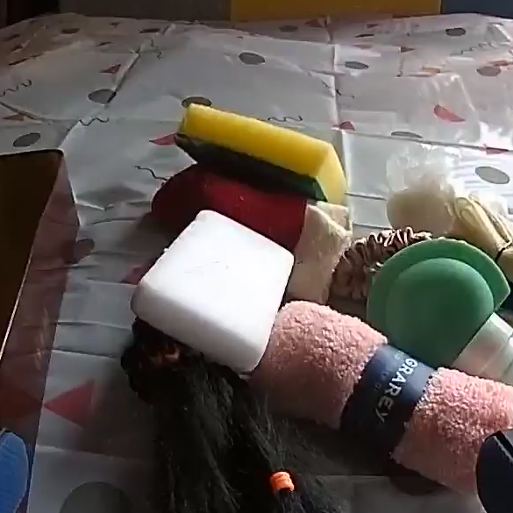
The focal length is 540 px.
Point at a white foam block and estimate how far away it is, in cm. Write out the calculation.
Position in the image: (217, 283)
Endpoints: (161, 256), (274, 318)
Size in pixels = sqrt((274 - 161)**2 + (318 - 256)**2) = 129 px
Physical size ~ 5.5 cm
Depth = focal length * physical size / size in pixels = 540 * 5.5 / 129 = 23.0 cm
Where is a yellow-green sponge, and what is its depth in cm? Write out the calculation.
Position in the image: (252, 149)
Endpoints: (180, 127), (345, 178)
Size in pixels = sqrt((345 - 180)**2 + (178 - 127)**2) = 173 px
Physical size ~ 10.6 cm
Depth = focal length * physical size / size in pixels = 540 * 10.6 / 173 = 33.1 cm
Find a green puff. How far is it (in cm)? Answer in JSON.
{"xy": [431, 295], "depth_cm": 24.5}
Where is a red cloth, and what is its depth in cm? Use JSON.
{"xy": [271, 212], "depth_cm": 30.4}
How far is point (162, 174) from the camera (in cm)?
39.8
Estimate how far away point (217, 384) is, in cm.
20.3
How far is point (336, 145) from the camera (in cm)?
44.2
